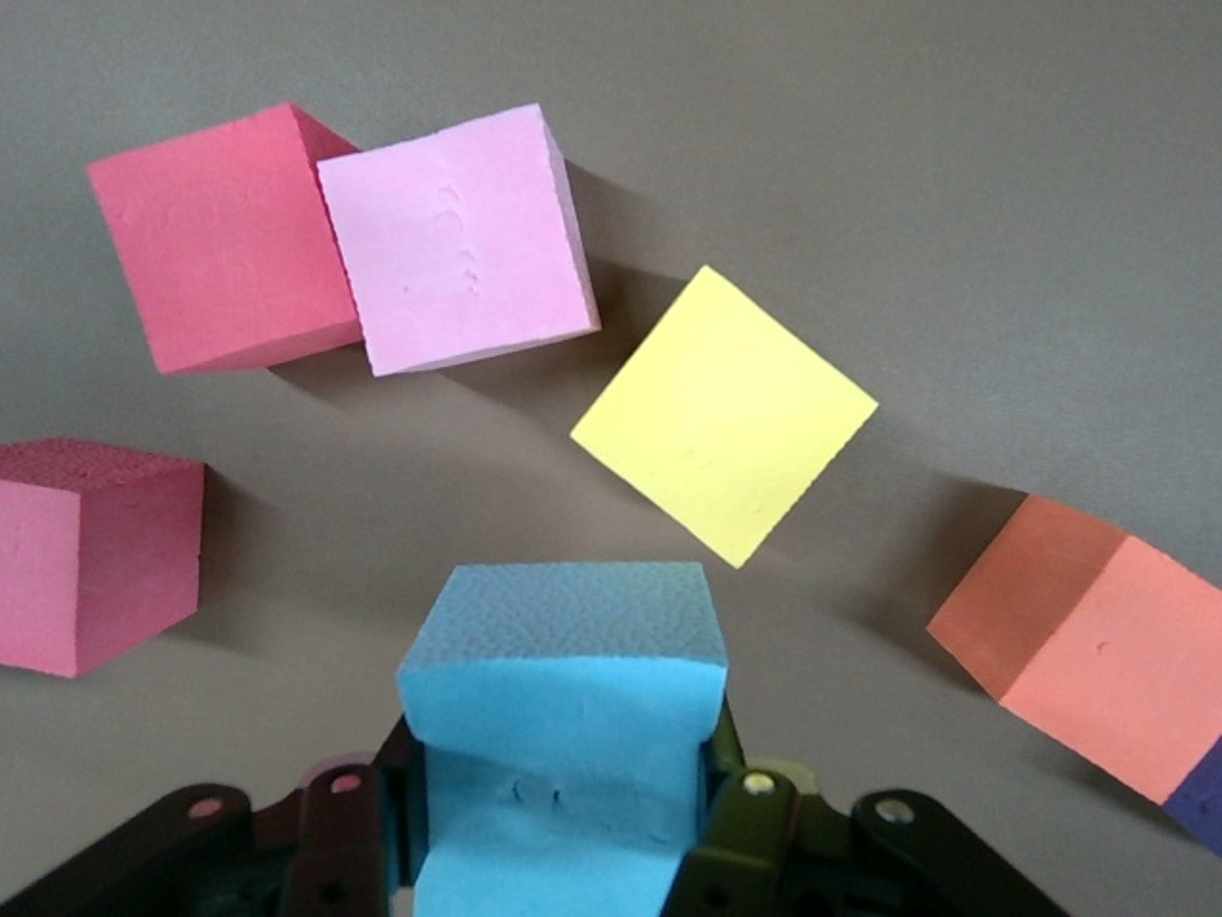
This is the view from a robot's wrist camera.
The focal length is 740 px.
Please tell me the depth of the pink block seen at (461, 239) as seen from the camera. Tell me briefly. Around 7.9 inches.
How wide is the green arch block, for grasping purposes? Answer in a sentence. I can't answer that: there isn't a green arch block in the photo.
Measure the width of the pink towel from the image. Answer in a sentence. I don't see any pink towel in this image.
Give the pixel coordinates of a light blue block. (564, 650)
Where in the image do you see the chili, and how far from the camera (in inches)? I don't see any chili in this image.
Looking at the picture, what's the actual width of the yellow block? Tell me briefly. Maybe 2.4 inches.
